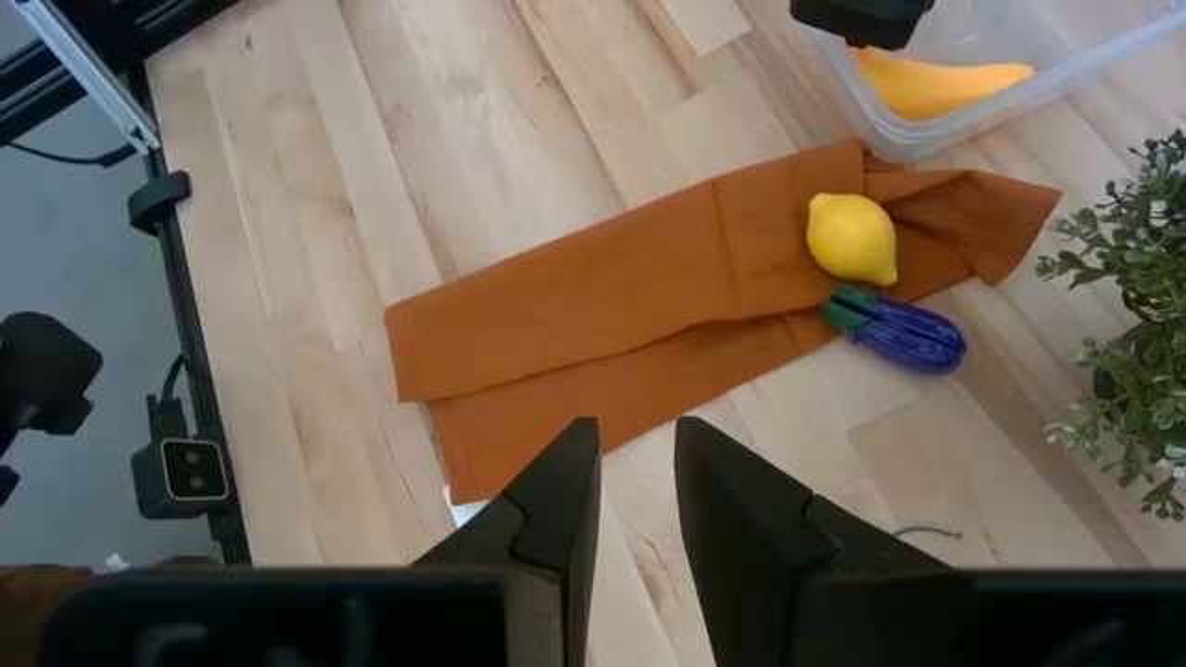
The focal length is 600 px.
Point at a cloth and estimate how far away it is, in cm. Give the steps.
Location: (612, 327)
Opposite edges: (687, 189), (760, 373)
Span in the image = sqrt((760 - 687)**2 + (373 - 189)**2) = 198 px
True span ~ 12.6 cm
Depth = focal length * true span / span in the image = 600 * 12.6 / 198 = 38.2 cm
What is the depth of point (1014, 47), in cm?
36.8
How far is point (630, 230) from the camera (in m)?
0.387
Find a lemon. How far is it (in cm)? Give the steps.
Location: (849, 225)
Opposite edges: (806, 237), (895, 242)
Span in the image = sqrt((895 - 806)**2 + (242 - 237)**2) = 89 px
True span ~ 4.7 cm
Depth = focal length * true span / span in the image = 600 * 4.7 / 89 = 31.7 cm
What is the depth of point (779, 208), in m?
0.361
